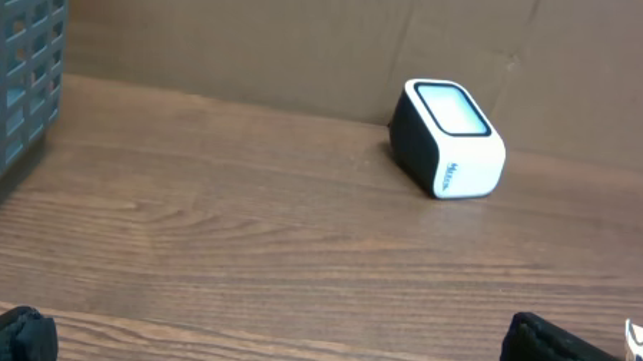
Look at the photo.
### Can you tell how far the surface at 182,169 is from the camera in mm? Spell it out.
four hundred forty millimetres

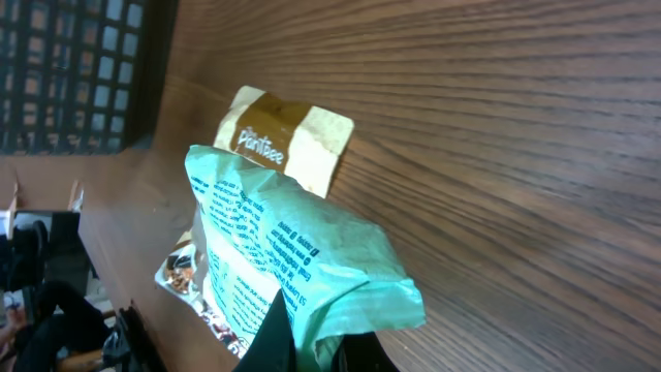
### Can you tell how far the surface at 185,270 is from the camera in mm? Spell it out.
three hundred twenty-eight millimetres

